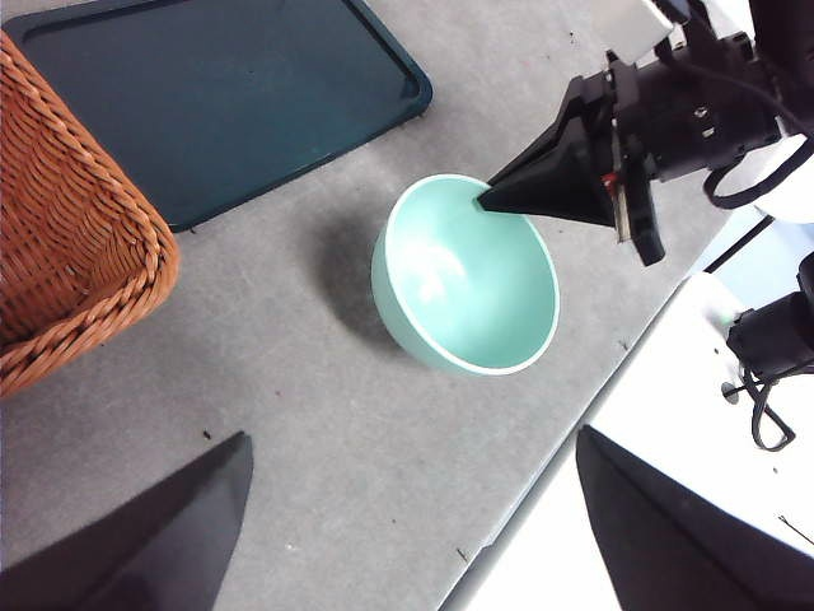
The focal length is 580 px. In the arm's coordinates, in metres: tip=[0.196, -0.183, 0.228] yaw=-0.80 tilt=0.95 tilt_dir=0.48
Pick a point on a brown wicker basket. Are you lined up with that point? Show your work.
Brown wicker basket: pixel (89, 253)
Going straight down, the gripper lands at: (266, 563)
Error right in the image ~ -0.110 m
Error up in the image ~ 0.135 m
Image right, in the arm's axes = (cos(yaw), sin(yaw)) = (cos(-0.80), sin(-0.80)) = (0.697, -0.717)
Image up, in the arm's axes = (-sin(yaw), cos(yaw)) = (0.717, 0.697)
Move = error right * image right + error up * image up = -0.110 * (0.697, -0.717) + 0.135 * (0.717, 0.697) = (0.020, 0.173) m
Target = tip + move = (0.196, -0.183) + (0.020, 0.173) = (0.216, -0.010) m
Length of the move = sqrt(0.020**2 + 0.173**2) = 0.174 m
Lined up (within 0.02 m)? 0.174 >= 0.02, so no
